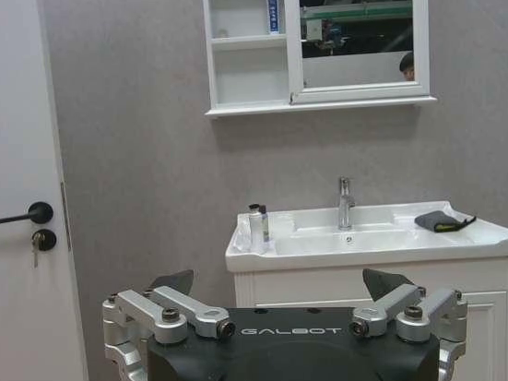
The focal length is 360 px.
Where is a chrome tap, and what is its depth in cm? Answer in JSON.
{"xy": [346, 199], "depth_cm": 127.4}
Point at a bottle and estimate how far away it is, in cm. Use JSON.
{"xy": [255, 218], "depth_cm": 103.4}
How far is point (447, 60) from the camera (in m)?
1.313
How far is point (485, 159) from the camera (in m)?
1.353
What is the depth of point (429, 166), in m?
1.359
